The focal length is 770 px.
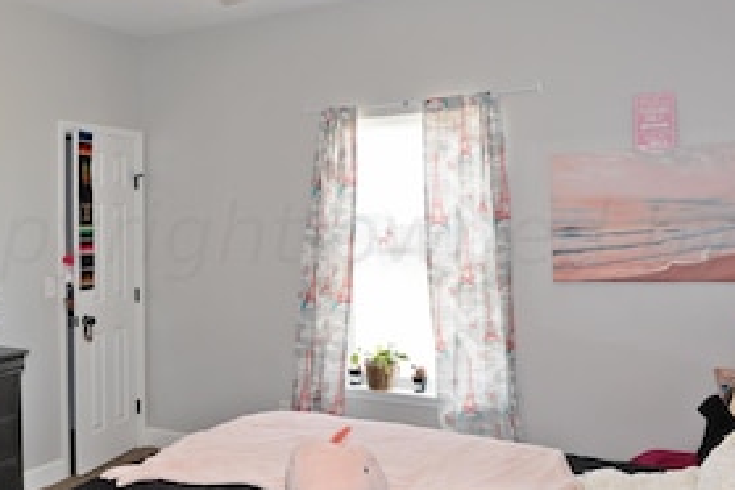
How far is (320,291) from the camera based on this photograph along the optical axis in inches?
173

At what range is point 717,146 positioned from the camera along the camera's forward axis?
12.0ft

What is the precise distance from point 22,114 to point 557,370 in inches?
125

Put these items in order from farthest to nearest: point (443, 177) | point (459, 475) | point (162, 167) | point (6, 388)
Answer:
point (162, 167), point (443, 177), point (6, 388), point (459, 475)

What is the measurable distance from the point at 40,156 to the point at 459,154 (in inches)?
92.6

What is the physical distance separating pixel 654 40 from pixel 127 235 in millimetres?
3204

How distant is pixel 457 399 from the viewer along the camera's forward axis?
409 centimetres

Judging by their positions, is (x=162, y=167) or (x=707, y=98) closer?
(x=707, y=98)

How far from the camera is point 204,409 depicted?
4853 millimetres

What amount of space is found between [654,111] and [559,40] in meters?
0.57

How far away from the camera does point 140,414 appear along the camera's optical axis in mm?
4975

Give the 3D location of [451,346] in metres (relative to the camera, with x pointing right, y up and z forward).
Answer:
(0.41, -0.53, 4.12)

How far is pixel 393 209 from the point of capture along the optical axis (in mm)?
4408

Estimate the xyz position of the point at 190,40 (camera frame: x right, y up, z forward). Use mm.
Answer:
(-1157, 1320, 4820)

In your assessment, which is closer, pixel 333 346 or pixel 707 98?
pixel 707 98

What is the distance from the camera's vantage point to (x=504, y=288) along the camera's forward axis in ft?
13.1

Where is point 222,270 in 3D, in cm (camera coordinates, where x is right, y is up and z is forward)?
(-94, -16, 477)

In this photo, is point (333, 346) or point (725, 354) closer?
point (725, 354)

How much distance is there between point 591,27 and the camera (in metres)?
3.89

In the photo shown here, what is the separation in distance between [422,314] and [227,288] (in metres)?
1.24

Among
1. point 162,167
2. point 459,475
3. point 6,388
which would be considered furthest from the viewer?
point 162,167

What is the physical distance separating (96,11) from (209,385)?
7.89 feet

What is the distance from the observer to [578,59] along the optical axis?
12.9ft
